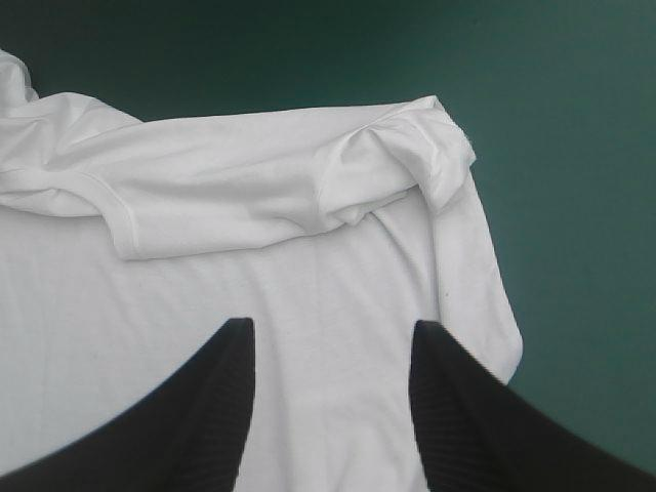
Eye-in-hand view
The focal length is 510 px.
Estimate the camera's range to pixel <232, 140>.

45 cm.

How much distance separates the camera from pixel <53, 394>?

43 cm.

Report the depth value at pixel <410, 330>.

38 cm.

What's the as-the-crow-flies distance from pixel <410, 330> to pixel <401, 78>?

21 cm.

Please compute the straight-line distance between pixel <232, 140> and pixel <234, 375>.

37 cm.

